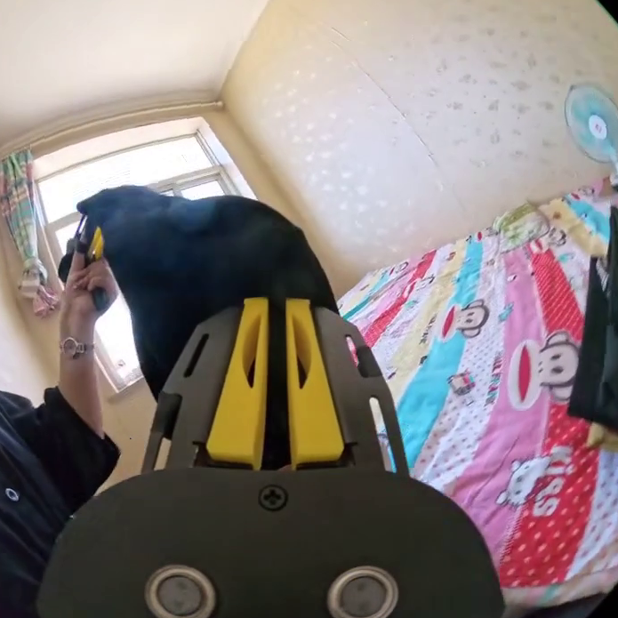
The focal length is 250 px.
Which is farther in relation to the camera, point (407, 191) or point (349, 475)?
point (407, 191)

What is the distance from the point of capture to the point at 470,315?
2.414 ft

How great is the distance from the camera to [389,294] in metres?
1.35

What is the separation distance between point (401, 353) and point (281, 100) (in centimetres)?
229.0

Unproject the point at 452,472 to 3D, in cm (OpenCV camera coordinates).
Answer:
(24.7, 26.6, 32.9)

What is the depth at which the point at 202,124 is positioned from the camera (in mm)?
2076

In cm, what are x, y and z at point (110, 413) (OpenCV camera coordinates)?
(-131.9, 72.4, 125.3)

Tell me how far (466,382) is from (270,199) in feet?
7.44

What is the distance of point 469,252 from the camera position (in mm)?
1223

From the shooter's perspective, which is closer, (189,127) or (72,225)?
(72,225)

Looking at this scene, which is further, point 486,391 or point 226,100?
point 226,100

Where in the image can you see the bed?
(469, 369)

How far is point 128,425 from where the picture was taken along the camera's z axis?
51.12 inches

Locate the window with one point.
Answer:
(121, 181)

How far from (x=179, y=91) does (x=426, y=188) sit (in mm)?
2510

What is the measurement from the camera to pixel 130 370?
4.902ft

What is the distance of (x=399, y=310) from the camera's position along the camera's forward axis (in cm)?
108.9

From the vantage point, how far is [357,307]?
4.765 ft

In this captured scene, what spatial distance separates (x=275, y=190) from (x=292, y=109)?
81.6cm
